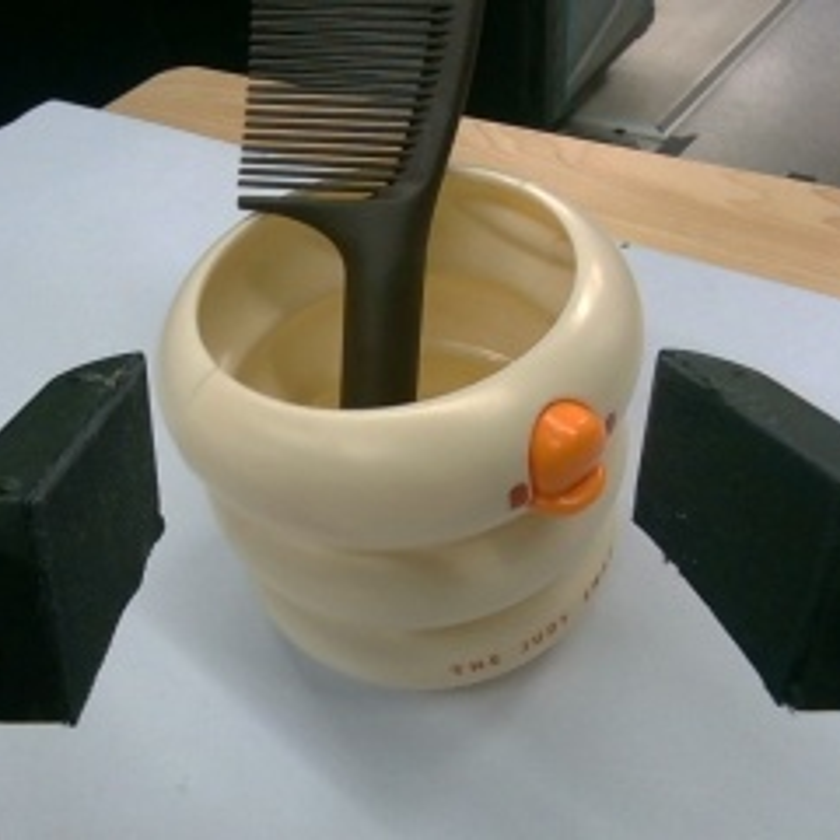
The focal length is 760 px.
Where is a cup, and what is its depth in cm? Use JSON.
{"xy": [421, 516], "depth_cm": 13.8}
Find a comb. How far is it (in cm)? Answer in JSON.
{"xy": [358, 61], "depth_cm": 17.1}
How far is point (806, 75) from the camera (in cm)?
159.5
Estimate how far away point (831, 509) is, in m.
0.073
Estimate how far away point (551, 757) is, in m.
0.182
